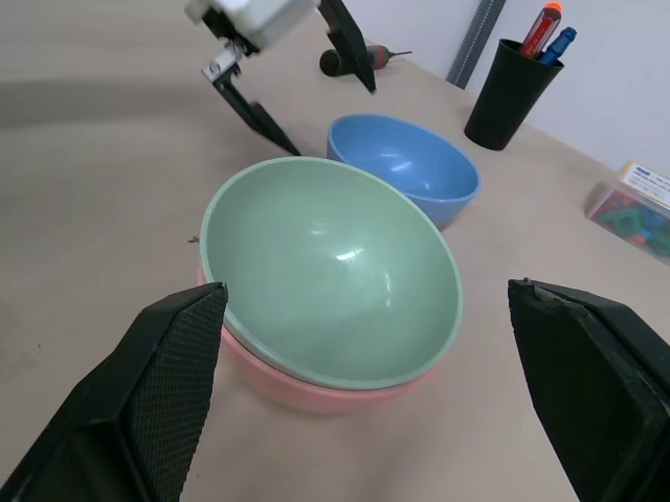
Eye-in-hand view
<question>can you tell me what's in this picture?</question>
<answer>a robot gripper's black fingers frame a green bowl sitting in a pink one on a beige surface, with a blue bowl, a black cup of pens, a clear container of colorful bits, a screwdriver-like tool and another robot gripper further back.</answer>
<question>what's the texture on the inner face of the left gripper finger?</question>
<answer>a fine grid-like texture</answer>
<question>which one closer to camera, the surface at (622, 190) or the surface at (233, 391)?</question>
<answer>the surface at (233, 391)</answer>
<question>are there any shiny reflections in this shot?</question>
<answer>yes, there are bright glints of light on the insides of the green and blue bowls.</answer>
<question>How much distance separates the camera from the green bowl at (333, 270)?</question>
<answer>approximately 26.5 cm</answer>
